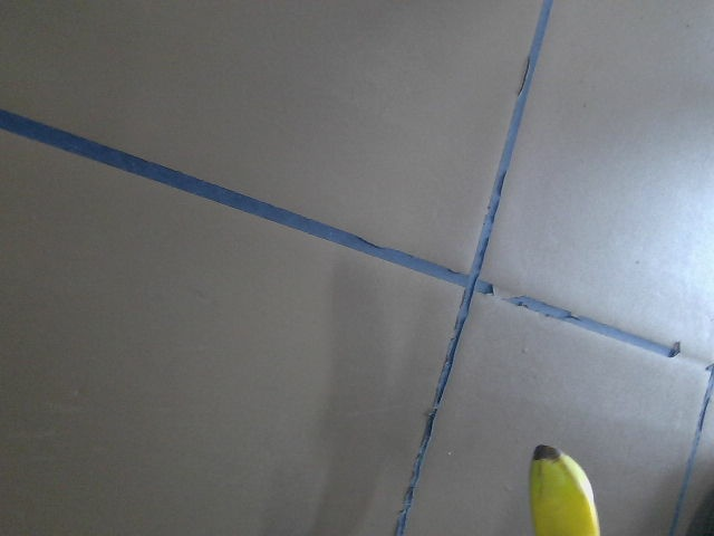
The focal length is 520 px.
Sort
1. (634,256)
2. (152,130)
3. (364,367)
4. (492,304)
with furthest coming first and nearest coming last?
(634,256)
(492,304)
(364,367)
(152,130)

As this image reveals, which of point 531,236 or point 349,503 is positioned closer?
point 349,503

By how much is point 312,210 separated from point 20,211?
0.17 m

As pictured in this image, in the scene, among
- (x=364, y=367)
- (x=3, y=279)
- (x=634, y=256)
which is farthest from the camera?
(x=634, y=256)

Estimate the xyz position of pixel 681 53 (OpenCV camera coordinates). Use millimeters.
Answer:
(332, -224, 530)

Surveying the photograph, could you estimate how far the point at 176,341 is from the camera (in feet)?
1.06

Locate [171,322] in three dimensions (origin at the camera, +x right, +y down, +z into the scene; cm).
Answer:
(-11.5, 3.2, 32.2)

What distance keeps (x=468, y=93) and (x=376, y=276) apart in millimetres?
164

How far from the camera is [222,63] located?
1.057 ft

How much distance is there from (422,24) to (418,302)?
0.685 feet

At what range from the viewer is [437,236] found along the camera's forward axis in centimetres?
40.9

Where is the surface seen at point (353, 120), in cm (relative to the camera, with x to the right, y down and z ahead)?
(-0.3, -10.7, 36.7)

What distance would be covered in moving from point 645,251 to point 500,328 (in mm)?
203

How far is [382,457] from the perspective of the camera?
40.4 cm

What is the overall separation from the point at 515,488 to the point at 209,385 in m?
0.30

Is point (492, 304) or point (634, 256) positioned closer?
point (492, 304)

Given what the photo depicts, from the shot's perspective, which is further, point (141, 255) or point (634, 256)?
point (634, 256)

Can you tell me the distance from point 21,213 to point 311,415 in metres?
0.22

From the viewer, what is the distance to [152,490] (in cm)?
32.5

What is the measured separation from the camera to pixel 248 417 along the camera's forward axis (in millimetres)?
350

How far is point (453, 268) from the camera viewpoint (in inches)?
16.51

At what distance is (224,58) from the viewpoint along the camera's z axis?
1.059 feet

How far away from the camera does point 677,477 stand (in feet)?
1.96
